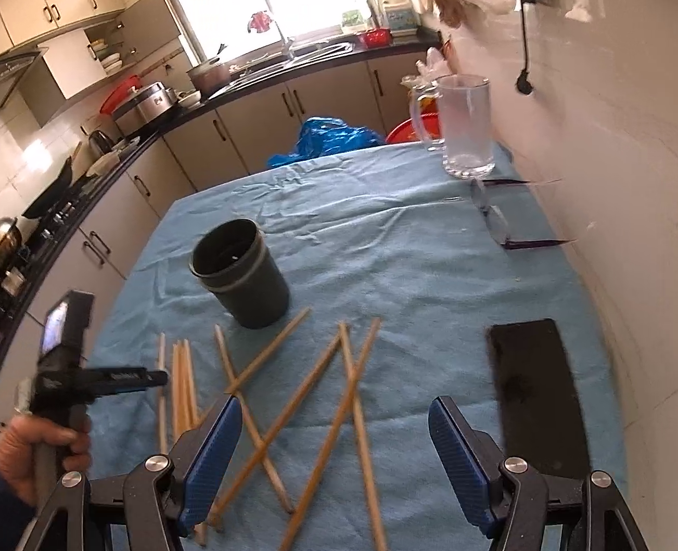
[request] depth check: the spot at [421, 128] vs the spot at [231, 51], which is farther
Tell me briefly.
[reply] Farther: the spot at [231, 51]
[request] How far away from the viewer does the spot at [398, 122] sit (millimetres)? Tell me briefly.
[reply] Roughly 1364 millimetres.
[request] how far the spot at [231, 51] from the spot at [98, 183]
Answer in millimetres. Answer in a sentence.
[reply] My estimate is 1191 millimetres.
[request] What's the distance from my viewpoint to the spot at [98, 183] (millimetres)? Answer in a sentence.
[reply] It's about 1090 millimetres away.
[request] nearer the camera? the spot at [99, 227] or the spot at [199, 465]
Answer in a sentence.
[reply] The spot at [199, 465] sits closer.
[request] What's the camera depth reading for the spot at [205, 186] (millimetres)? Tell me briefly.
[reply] 1686 millimetres, roughly.
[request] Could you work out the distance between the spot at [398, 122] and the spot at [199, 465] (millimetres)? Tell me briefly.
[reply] Looks like 1542 millimetres.
